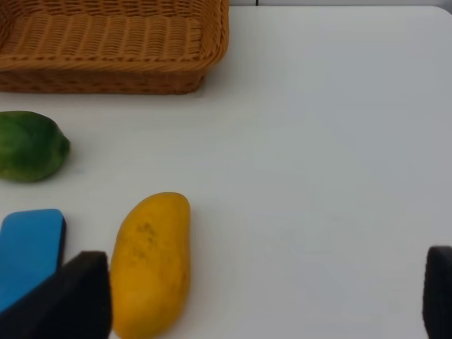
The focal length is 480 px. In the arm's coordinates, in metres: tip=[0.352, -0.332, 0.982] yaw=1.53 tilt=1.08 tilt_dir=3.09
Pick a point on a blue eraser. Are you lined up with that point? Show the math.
Blue eraser: pixel (27, 252)
Spot straight below the gripper: below the image
Error right in the image ≈ -0.183 m
Error up in the image ≈ 0.135 m
Image right, in the arm's axes = (cos(yaw), sin(yaw)) = (cos(1.53), sin(1.53)) = (0.041, 0.999)
Image up, in the arm's axes = (-sin(yaw), cos(yaw)) = (-0.999, 0.041)
Move = error right × image right + error up × image up = -0.183 × (0.041, 0.999) + 0.135 × (-0.999, 0.041) = (-0.142, -0.177) m
Goal = tip + move = (0.352, -0.332) + (-0.142, -0.177) = (0.210, -0.509) m
Distance to move = √((-0.142)² + (-0.177)²) = 0.227 m
Lined up (within 0.02 m)? 0.227 ≥ 0.02, so no
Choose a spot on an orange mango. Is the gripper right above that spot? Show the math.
Orange mango: pixel (151, 263)
Spot straight below the gripper: below the image
Error right in the image ≈ -0.075 m
Error up in the image ≈ 0.107 m
Image right, in the arm's axes = (cos(yaw), sin(yaw)) = (cos(1.53), sin(1.53)) = (0.041, 0.999)
Image up, in the arm's axes = (-sin(yaw), cos(yaw)) = (-0.999, 0.041)
Move = error right × image right + error up × image up = -0.075 × (0.041, 0.999) + 0.107 × (-0.999, 0.041) = (-0.110, -0.071) m
Goal = tip + move = (0.352, -0.332) + (-0.110, -0.071) = (0.242, -0.403) m
Distance to move = √((-0.110)² + (-0.071)²) = 0.131 m
Lined up (within 0.02 m)? 0.131 ≥ 0.02, so no
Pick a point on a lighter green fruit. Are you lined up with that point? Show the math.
Lighter green fruit: pixel (30, 145)
Spot straight below the gripper: below the image
Error right in the image ≈ -0.194 m
Error up in the image ≈ 0.221 m
Image right, in the arm's axes = (cos(yaw), sin(yaw)) = (cos(1.53), sin(1.53)) = (0.041, 0.999)
Image up, in the arm's axes = (-sin(yaw), cos(yaw)) = (-0.999, 0.041)
Move = error right × image right + error up × image up = -0.194 × (0.041, 0.999) + 0.221 × (-0.999, 0.041) = (-0.229, -0.185) m
Goal = tip + move = (0.352, -0.332) + (-0.229, -0.185) = (0.123, -0.517) m
Distance to move = √((-0.229)² + (-0.185)²) = 0.294 m
Lined up (within 0.02 m)? 0.294 ≥ 0.02, so no
